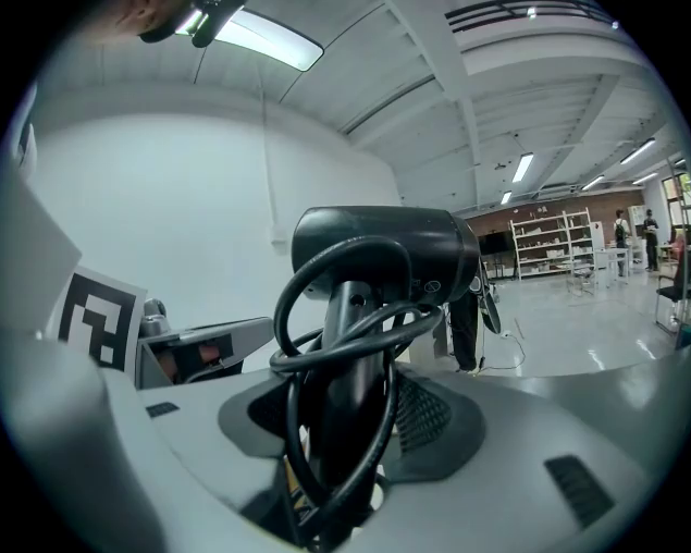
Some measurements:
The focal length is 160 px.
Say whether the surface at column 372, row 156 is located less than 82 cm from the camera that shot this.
no
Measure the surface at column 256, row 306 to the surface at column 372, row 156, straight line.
Roughly 228.7 cm in a straight line.
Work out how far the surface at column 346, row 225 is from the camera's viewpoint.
11.4 cm from the camera.
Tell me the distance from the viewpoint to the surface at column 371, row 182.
177.2 cm, roughly.
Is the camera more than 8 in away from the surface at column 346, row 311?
no
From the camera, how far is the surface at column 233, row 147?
That's 71.8 cm.
